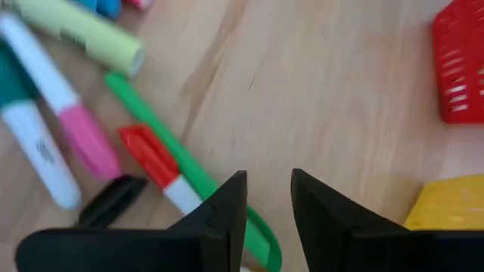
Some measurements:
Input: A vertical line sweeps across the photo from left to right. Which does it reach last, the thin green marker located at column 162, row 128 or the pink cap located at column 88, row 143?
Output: The thin green marker.
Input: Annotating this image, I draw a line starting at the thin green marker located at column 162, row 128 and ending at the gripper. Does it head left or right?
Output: Right.
